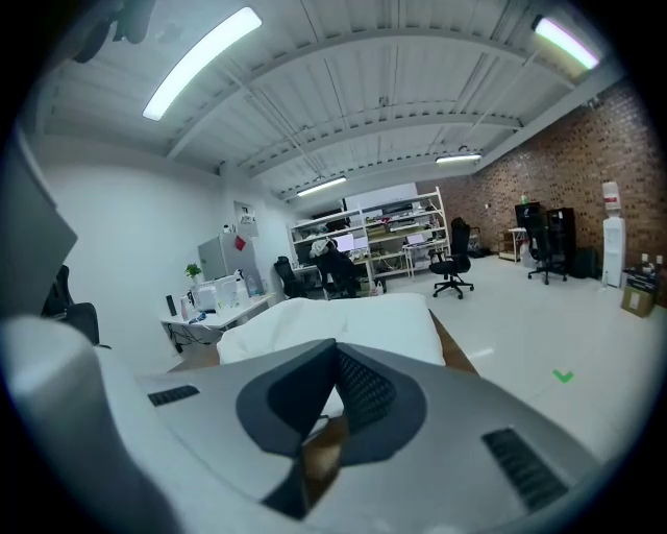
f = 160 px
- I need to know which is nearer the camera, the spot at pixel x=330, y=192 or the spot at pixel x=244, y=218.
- the spot at pixel x=244, y=218
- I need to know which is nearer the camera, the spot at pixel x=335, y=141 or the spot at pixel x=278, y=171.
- the spot at pixel x=335, y=141
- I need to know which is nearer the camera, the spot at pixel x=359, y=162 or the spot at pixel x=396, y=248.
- the spot at pixel x=359, y=162
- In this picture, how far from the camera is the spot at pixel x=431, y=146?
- roughly 2.61 m
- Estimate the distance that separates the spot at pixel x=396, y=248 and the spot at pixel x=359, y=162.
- roughly 2.26 m
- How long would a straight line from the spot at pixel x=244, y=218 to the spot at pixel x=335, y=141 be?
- roughly 1.91 m
